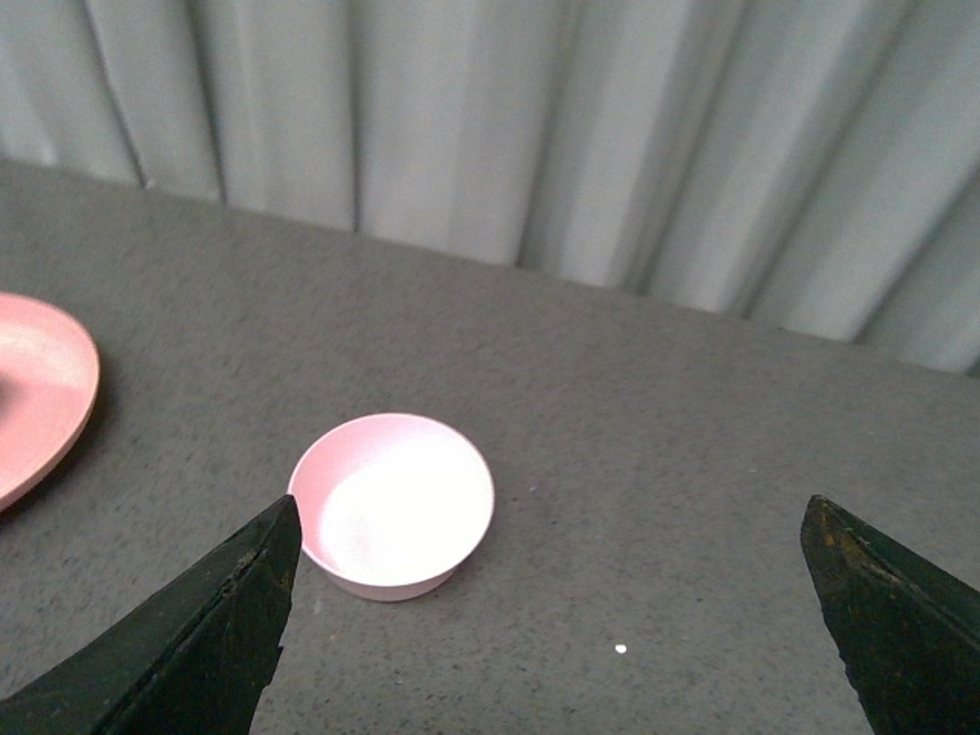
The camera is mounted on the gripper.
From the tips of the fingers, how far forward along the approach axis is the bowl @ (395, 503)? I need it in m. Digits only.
0.234

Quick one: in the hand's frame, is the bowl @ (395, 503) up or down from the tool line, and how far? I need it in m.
down by 0.208

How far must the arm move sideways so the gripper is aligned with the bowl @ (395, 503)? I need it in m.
left by 0.072

